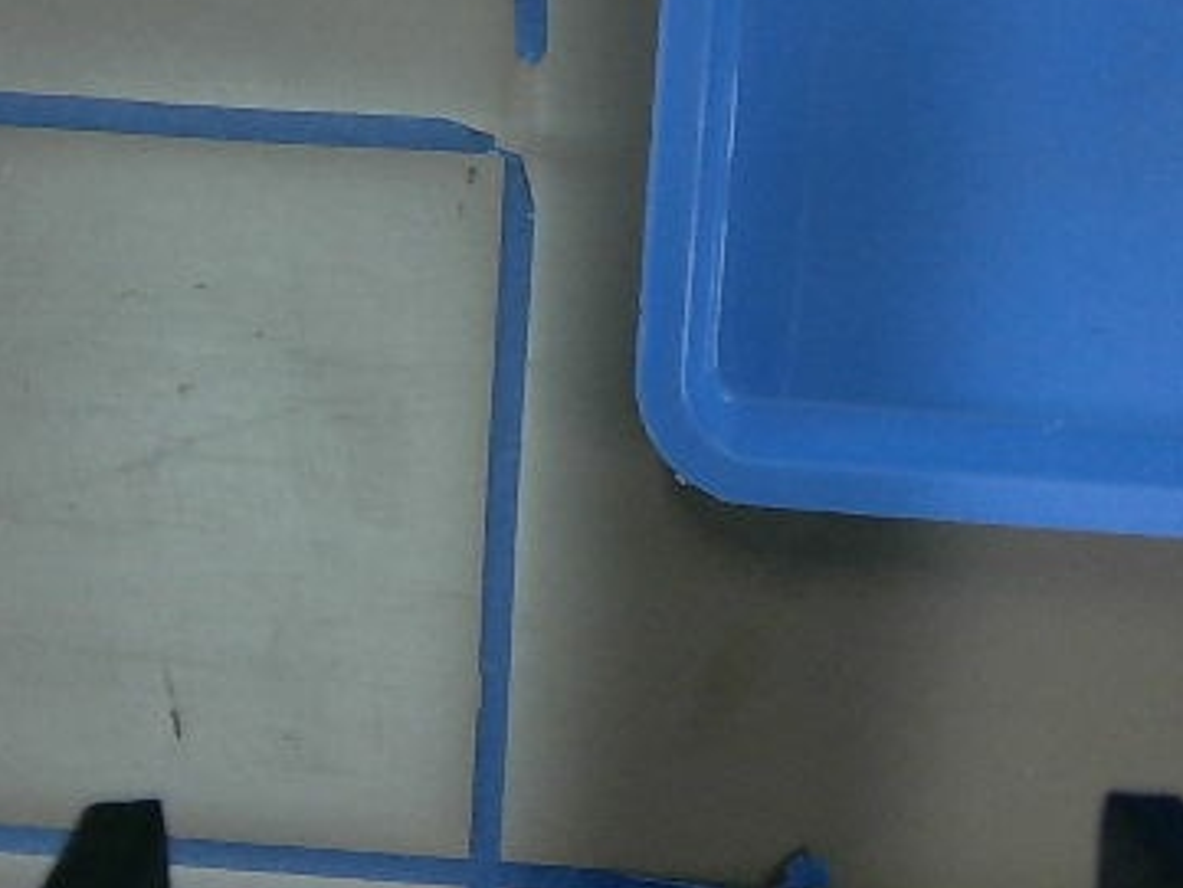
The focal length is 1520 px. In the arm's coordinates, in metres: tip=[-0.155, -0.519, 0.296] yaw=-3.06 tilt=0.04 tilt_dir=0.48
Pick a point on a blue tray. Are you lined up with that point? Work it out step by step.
Blue tray: at (1109, 116)
Spot straight below the gripper: (606, 324)
Error right in the picture ≈ 0.149 m
Error up in the picture ≈ 0.061 m
Picture right, in the arm's axes = (cos(yaw), sin(yaw)) = (cos(-3.06), sin(-3.06)) = (-0.997, -0.082)
Picture up, in the arm's axes = (-sin(yaw), cos(yaw)) = (0.082, -0.997)
Move = error right · picture right + error up · picture up = 0.149 · (-0.997, -0.082) + 0.061 · (0.082, -0.997) = (-0.144, -0.073) m
New position = tip + move = (-0.155, -0.519) + (-0.144, -0.073) = (-0.299, -0.592) m
Length of the move = √((-0.144)² + (-0.073)²) = 0.161 m
Lined up (within 0.02 m)? 0.161 ≥ 0.02, so no
